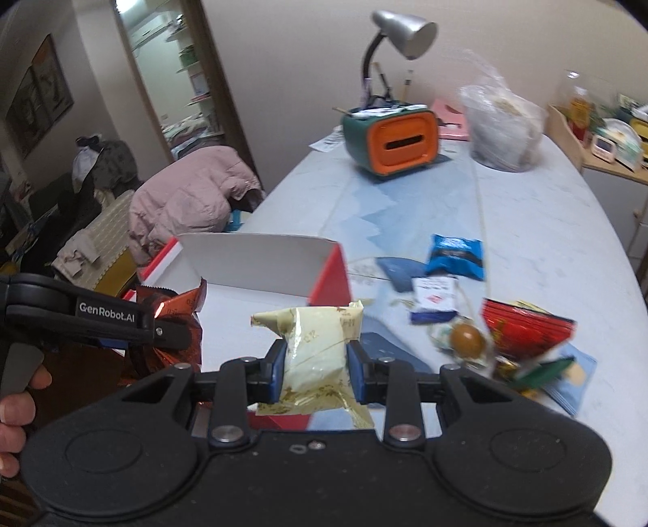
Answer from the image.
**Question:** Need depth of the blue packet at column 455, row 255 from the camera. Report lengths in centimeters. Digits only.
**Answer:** 39.8

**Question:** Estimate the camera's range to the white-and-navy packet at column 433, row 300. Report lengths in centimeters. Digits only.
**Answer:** 36.4

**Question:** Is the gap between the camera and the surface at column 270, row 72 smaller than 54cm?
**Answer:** no

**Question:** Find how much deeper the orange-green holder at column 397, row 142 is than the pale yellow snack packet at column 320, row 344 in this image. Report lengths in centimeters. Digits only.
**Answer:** 44.6

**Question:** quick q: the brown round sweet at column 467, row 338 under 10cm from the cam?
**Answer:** no

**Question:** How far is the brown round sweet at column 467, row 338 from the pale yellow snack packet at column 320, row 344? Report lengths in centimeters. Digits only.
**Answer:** 24.1

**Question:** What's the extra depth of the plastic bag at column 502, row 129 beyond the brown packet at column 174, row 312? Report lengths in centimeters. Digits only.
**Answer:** 32.0

